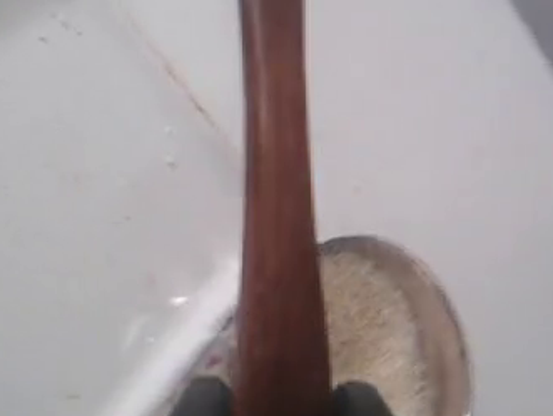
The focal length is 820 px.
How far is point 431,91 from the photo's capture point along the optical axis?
577mm

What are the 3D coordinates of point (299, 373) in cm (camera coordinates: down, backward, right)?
(2.1, -10.4, 0.3)

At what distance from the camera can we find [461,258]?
54.7cm

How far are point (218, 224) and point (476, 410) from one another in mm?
210

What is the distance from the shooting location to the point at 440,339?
0.440 metres

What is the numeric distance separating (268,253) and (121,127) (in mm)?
337

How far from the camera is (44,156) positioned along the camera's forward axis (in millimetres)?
402

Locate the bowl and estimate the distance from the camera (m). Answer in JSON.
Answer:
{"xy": [440, 380], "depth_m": 0.435}

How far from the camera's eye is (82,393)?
379 millimetres

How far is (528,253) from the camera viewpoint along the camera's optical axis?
1.927ft

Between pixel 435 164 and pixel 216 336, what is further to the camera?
pixel 435 164

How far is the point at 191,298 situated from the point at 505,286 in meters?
0.245

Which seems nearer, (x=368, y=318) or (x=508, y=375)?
(x=368, y=318)

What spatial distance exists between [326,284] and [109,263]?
10.7 cm

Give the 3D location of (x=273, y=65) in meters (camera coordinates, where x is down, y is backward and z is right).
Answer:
(-0.019, -0.109, 0.000)

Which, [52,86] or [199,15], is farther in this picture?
[199,15]

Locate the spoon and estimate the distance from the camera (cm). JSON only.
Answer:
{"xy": [273, 127], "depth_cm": 10.8}

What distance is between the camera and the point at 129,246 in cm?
41.4

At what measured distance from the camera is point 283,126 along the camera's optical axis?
0.108 meters
